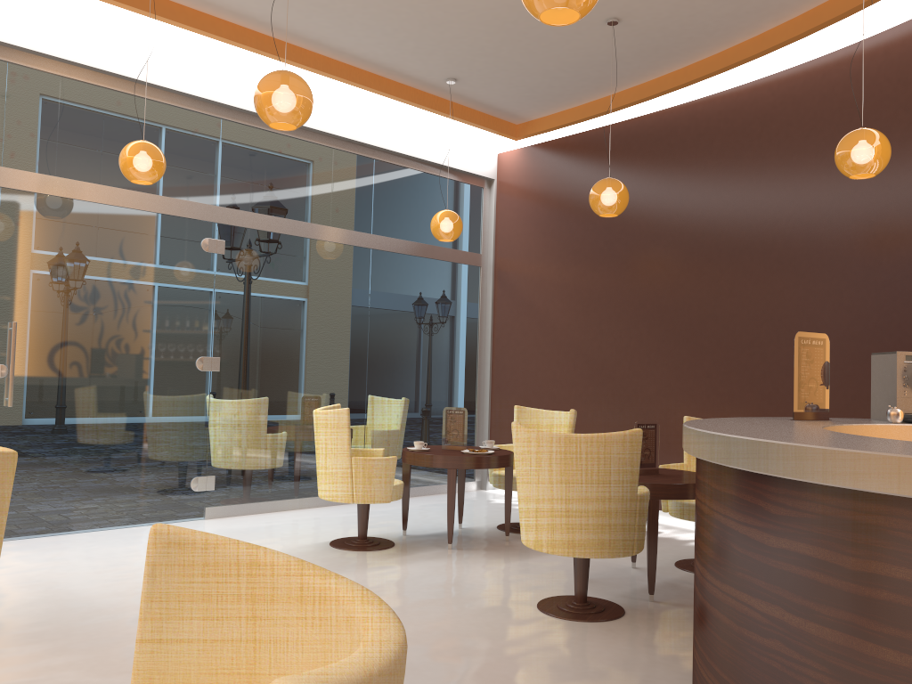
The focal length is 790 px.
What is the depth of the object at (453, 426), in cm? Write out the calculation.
Endpoints: (455, 407), (454, 445)
Real span ≈ 30.1 cm
Apparent span = √((455 - 454)² + (445 - 407)²) = 38 px
Depth = focal length × real span / apparent span = 790 × 30.1 / 38 = 625.8 cm
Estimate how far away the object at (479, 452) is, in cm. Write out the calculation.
Endpoints: (461, 451), (494, 452)
Real span ≈ 24.8 cm
Apparent span = √((494 - 461)² + (452 - 451)²) = 33 px
Depth = focal length × real span / apparent span = 790 × 24.8 / 33 = 593.7 cm
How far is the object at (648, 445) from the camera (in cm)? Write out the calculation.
Endpoints: (646, 423), (646, 468)
Real span ≈ 28.4 cm
Apparent span = 468 - 423 = 45 px
Depth = focal length × real span / apparent span = 790 × 28.4 / 45 = 498.6 cm
